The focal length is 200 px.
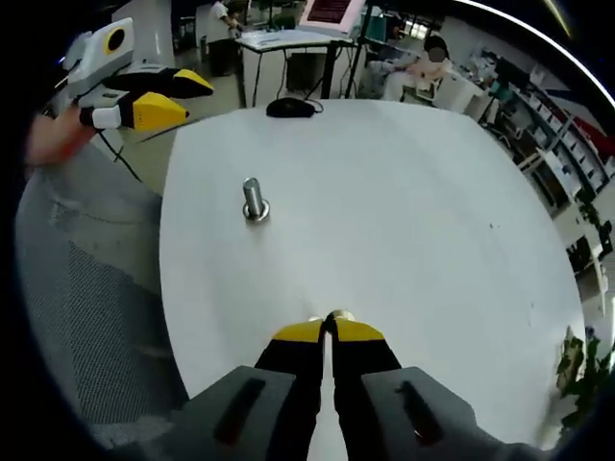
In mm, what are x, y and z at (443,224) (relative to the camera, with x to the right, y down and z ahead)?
(203, -8, 305)

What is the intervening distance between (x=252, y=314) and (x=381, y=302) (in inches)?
5.94

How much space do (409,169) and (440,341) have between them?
30.9cm

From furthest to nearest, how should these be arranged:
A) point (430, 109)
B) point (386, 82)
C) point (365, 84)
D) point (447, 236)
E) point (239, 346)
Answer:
point (365, 84) > point (386, 82) > point (430, 109) > point (447, 236) > point (239, 346)

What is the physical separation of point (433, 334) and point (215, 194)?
36.9cm

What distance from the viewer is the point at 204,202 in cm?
26.9

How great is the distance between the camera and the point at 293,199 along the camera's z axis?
0.29 meters

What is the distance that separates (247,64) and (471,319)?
215.8cm

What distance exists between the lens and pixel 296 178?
1.022 feet

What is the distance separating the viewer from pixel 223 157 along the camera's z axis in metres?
0.32

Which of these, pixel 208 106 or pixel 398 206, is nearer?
pixel 398 206

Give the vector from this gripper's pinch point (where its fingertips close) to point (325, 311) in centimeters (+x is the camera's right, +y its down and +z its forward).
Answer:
(-1.0, 3.7, 8.8)

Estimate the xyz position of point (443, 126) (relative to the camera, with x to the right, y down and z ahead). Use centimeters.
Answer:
(39.9, -34.5, 53.3)

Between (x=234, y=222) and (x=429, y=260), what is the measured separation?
0.28 metres

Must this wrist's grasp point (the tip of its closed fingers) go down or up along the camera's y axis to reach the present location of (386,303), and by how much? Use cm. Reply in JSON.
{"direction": "down", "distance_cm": 3.4}

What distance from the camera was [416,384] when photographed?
45mm

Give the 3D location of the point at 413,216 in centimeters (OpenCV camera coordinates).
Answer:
(14.3, -2.0, 30.3)

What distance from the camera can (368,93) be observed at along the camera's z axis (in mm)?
1857

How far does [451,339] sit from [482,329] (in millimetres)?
74

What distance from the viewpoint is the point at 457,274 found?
25.9 cm

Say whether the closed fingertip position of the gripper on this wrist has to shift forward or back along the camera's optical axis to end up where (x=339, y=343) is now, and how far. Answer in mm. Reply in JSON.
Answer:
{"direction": "back", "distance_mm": 47}

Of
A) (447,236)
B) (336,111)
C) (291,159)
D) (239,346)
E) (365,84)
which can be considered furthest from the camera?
(365,84)

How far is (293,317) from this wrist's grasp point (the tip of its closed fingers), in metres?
0.10

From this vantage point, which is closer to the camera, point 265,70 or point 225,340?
point 225,340

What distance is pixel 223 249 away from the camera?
0.24 meters

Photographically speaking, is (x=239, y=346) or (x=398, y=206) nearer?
(x=239, y=346)

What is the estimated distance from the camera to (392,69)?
1495mm
